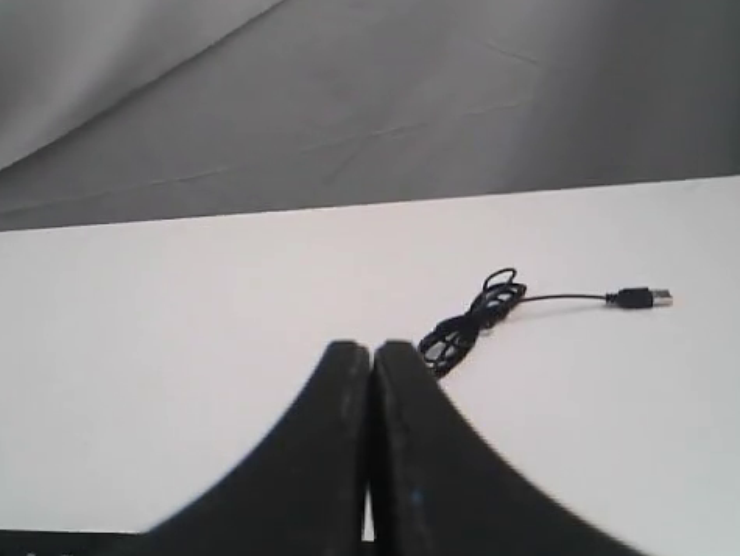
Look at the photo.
- the point at (282,351)-the point at (38,2) closer to camera: The point at (282,351).
- farther item, the point at (58,278) vs the point at (669,39): The point at (669,39).
- dist the point at (156,517) to the point at (340,506): 38.4 cm.
- lens-to-point at (259,355) distance: 52.8 cm.
- which farther the point at (340,506) or the point at (156,517): The point at (156,517).
